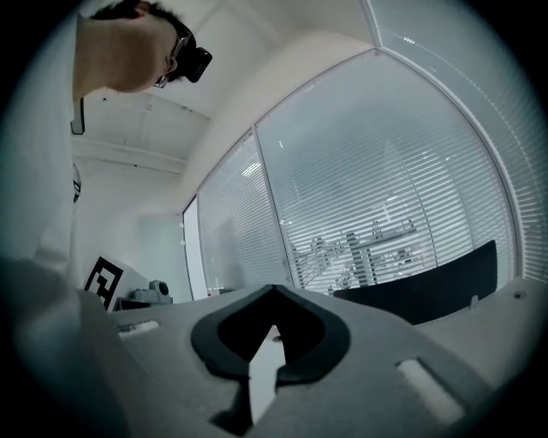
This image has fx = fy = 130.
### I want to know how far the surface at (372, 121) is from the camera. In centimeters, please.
47.0cm

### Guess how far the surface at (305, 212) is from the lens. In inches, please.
27.4in

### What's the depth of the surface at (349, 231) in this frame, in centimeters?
54.8cm

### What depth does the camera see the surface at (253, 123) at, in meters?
1.031m

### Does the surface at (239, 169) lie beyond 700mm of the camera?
yes

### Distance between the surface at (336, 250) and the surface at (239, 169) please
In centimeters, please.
100.4cm

